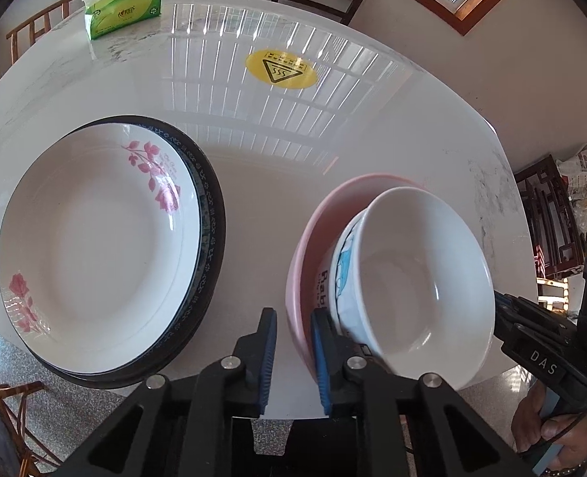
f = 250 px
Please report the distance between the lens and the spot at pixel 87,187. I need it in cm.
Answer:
13.9
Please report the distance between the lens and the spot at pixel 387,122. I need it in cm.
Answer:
30.4
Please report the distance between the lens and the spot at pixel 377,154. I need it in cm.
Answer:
27.1
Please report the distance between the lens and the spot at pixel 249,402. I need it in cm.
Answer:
6.2
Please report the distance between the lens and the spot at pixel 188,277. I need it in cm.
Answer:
12.9
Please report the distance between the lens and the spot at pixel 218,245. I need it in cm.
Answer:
14.6
